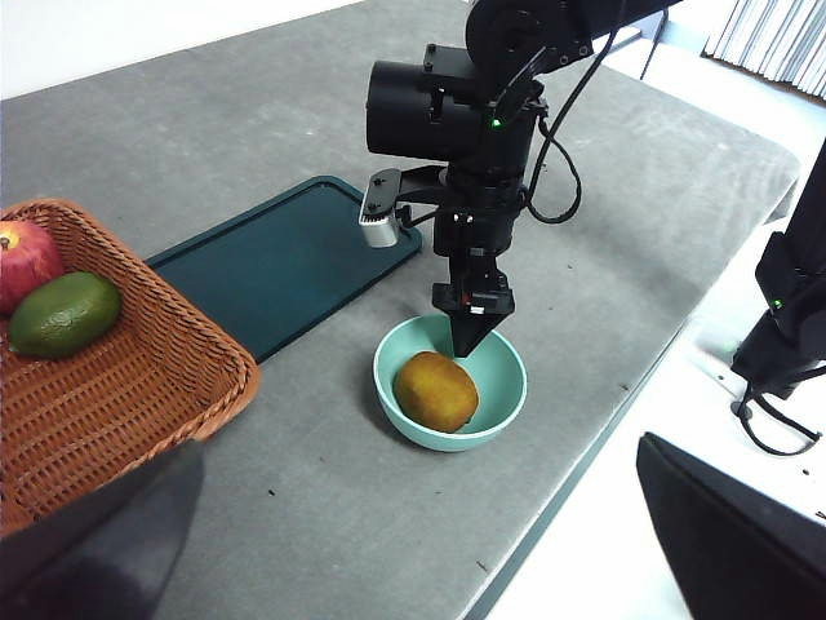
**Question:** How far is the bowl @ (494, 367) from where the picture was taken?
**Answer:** 0.489 m

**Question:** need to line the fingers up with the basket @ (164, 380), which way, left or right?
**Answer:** left

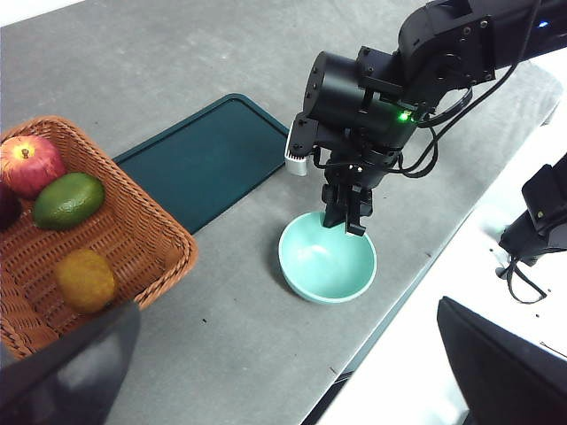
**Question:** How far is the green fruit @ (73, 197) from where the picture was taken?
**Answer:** 0.463 m

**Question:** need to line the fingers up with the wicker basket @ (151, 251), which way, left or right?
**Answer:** left

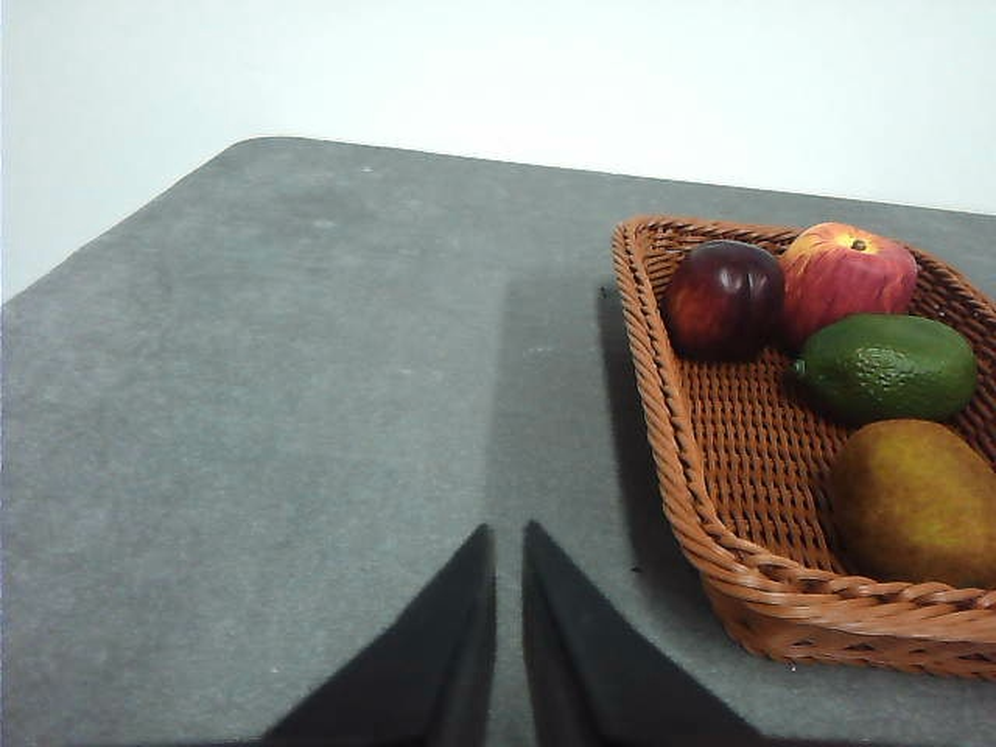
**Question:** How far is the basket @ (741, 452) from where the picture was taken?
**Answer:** 0.324 m

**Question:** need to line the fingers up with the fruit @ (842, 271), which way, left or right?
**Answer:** right

